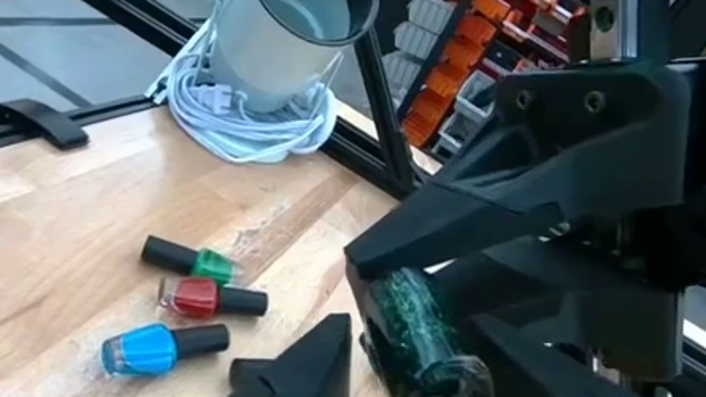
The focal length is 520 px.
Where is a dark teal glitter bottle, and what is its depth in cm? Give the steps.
Position in the image: (437, 378)
Opposite edges: (382, 379), (458, 341)
Apparent span = √((458 − 382)² + (379 − 341)²) = 85 px
Real span ≈ 1.5 cm
Depth = focal length × real span / apparent span = 520 × 1.5 / 85 = 9.2 cm
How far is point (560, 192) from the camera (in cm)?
11.7
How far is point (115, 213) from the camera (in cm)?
32.9
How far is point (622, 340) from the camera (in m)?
0.135
